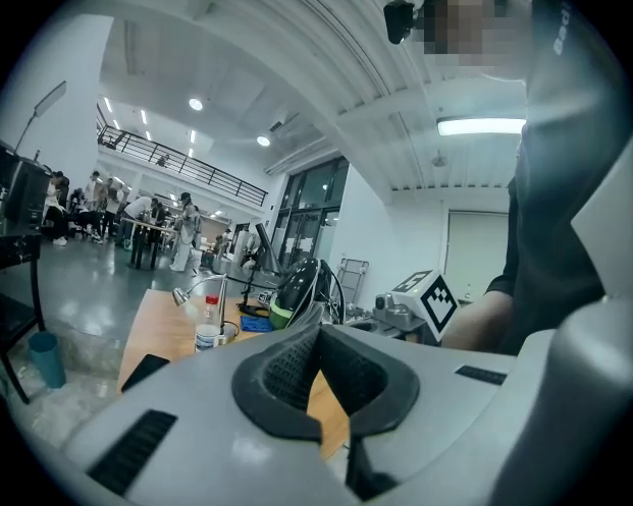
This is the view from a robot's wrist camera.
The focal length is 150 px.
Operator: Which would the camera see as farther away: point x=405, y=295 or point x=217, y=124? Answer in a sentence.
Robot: The farther one is point x=217, y=124.
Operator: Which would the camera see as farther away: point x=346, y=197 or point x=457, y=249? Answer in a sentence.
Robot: The farther one is point x=346, y=197.
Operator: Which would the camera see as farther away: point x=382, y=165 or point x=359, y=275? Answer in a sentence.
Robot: The farther one is point x=359, y=275.
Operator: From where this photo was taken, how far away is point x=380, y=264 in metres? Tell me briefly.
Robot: Approximately 2.82 metres.
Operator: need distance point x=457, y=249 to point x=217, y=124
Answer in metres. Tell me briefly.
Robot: Close to 7.05 metres.
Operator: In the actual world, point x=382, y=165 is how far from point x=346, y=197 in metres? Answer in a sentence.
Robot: I'd say 1.50 metres.
